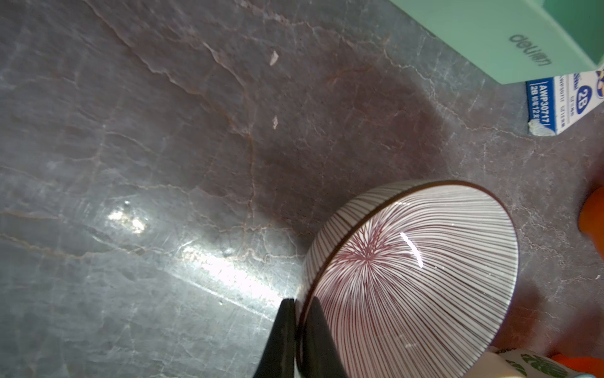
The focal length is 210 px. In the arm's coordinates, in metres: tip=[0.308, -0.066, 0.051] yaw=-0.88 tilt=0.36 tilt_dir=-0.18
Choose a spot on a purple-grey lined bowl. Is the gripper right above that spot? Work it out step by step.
Purple-grey lined bowl: at (425, 278)
Going straight down, the gripper lands at: (282, 258)
Offset right in the picture ~ 0.083 m
Offset up in the picture ~ -0.011 m
Picture right, in the arm's axes = (cos(yaw), sin(yaw)) = (cos(-0.88), sin(-0.88)) = (0.637, -0.771)
Picture up, in the arm's axes = (-sin(yaw), cos(yaw)) = (0.771, 0.637)
Move = offset right * picture right + offset up * picture up = 0.083 * (0.637, -0.771) + (-0.011) * (0.771, 0.637) = (0.044, -0.071) m
New position = tip + move = (0.308, -0.066) + (0.044, -0.071) = (0.352, -0.137) m
Length of the move = sqrt(0.044**2 + (-0.071)**2) = 0.084 m
Lined up (within 0.02 m)? 0.084 >= 0.02, so no
